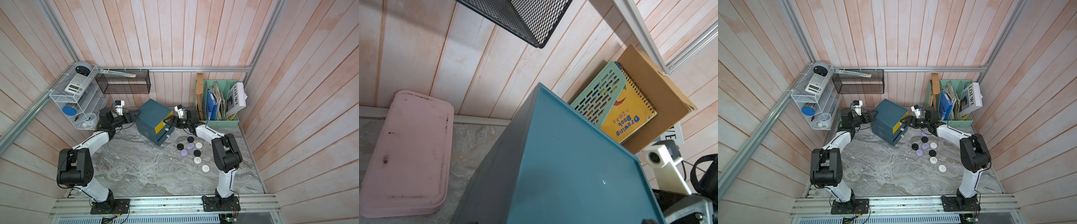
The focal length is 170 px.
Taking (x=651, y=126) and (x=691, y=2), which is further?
(x=691, y=2)

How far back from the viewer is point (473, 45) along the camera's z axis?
1.132 ft

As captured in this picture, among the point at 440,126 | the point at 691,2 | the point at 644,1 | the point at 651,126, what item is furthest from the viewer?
the point at 691,2

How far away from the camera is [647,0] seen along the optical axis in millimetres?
428

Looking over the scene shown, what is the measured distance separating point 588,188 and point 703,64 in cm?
81.8

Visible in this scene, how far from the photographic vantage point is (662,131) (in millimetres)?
368

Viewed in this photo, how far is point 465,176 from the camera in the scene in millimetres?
322

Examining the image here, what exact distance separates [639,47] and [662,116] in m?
0.235

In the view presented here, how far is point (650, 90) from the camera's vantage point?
40.2 centimetres

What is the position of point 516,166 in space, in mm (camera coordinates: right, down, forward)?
(-14, 36, 118)

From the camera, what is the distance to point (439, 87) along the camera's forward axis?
0.370m

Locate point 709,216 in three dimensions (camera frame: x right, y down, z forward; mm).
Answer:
(223, 128, 184)

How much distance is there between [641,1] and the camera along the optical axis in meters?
0.424

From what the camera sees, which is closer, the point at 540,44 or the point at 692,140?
the point at 540,44

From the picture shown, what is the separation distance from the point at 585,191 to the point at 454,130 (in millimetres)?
316

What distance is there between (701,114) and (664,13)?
0.422 metres

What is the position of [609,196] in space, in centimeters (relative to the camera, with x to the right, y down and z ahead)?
(7.1, 7.9, 15.6)

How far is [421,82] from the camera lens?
1.147 feet

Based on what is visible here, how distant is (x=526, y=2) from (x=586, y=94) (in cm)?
36.3

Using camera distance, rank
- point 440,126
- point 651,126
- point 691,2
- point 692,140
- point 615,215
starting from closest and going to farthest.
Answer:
point 615,215, point 440,126, point 651,126, point 691,2, point 692,140

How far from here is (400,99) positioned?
0.324m

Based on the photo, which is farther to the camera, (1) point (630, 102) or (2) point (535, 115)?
(1) point (630, 102)

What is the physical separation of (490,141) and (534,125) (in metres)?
0.275
